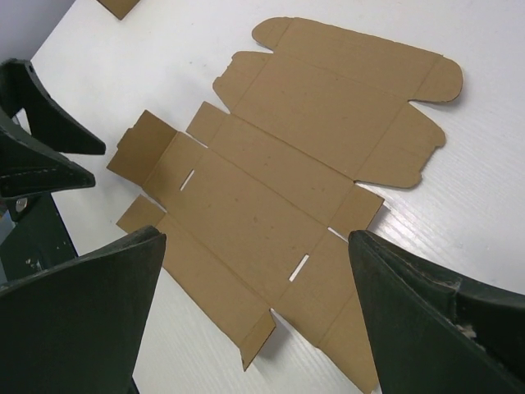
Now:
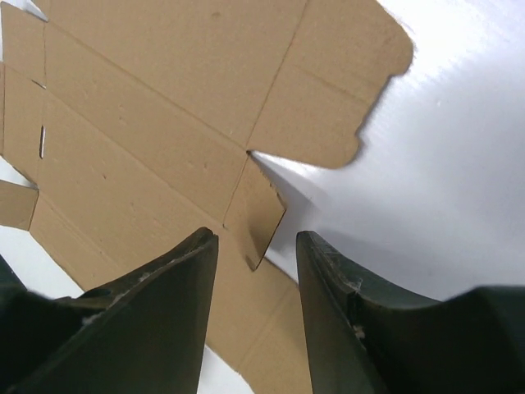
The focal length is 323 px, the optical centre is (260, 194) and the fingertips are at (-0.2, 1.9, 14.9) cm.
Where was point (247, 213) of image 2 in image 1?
[349, 217]
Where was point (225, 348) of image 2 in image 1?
[309, 324]
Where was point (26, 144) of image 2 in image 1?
[170, 181]
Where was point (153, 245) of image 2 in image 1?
[264, 247]
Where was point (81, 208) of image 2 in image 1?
[204, 224]
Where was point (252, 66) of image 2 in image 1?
[362, 140]
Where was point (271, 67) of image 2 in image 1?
[373, 142]
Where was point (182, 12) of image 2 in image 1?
[325, 115]
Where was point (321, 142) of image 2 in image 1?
[400, 175]
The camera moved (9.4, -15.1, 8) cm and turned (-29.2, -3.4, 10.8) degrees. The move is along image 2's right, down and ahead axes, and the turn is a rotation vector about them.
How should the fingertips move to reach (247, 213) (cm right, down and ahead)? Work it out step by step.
Same point in image 1: (349, 217)
Lens distortion: small
With the camera's turn undone = (349, 217) rotated by (29.2, 3.4, -10.8) degrees = (368, 19)
Disparity in y = 19 − 213 = -194 px
Pixels from centre = 19 − 194 = -175 px
Depth = (focal length × move down − pixels from centre × move ahead) / disparity = (323 × (-15.1) − (-175) × 8) / (-194) = (-4877.3 − (-1400)) / (-194) = -3477.3 / (-194) = 17.9 cm
Right of the camera = (x − centre x) × depth / focal length = (247 − 260) × 17.9 / 323 = -0.7 cm
Down from the camera = (y − centre y) × depth / focal length = (213 − 194) × 17.9 / 323 = 1.1 cm
Offset = (right, down, depth) − fingertips = (-0.7, 1.1, 17.9) − (-0.2, 1.9, 14.9) = (-0.5, -0.8, 3.0) cm
Between the fingers? no
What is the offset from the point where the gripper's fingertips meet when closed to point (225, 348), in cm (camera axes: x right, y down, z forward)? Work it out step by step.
Same point in image 1: (309, 324)
Lens distortion: small
With the camera's turn undone = (309, 324) rotated by (29.2, 3.4, -10.8) degrees = (333, 141)
Disparity in y = 141 − 348 = -207 px
Pixels from centre = 141 − 194 = -53 px
Depth = (focal length × move down − pixels from centre × move ahead) / disparity = (323 × (-15.1) − (-53) × 8) / (-207) = (-4877.3 − (-424)) / (-207) = -4453.3 / (-207) = 21.5 cm
Right of the camera = (x − centre x) × depth / focal length = (225 − 260) × 21.5 / 323 = -2.3 cm
Down from the camera = (y − centre y) × depth / focal length = (348 − 194) × 21.5 / 323 = 10.3 cm
Offset = (right, down, depth) − fingertips = (-2.3, 10.3, 21.5) − (-0.2, 1.9, 14.9) = (-2.1, 8.4, 6.6) cm
Between the fingers? no
